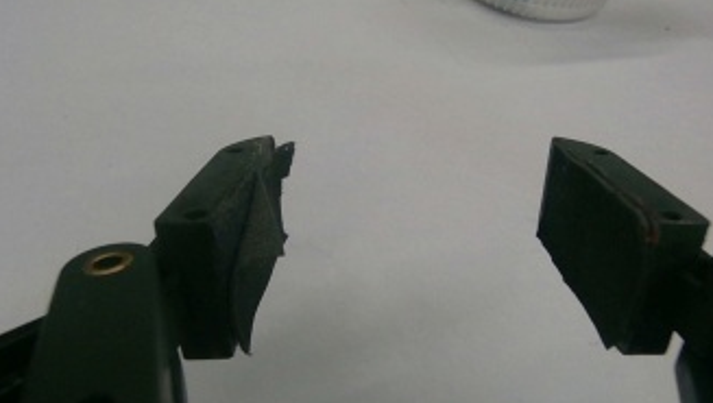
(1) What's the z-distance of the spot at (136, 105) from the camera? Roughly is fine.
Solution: 20 centimetres
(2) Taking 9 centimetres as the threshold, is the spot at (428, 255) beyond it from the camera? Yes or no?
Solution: yes
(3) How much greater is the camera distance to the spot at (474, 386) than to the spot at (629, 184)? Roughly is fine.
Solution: 6 centimetres
